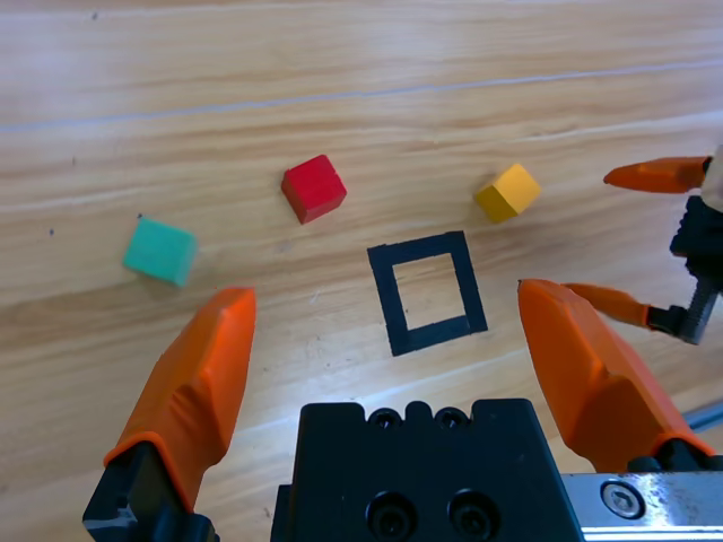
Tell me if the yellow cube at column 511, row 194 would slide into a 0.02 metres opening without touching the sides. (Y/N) N
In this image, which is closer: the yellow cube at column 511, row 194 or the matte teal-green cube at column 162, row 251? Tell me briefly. The matte teal-green cube is nearer the lens.
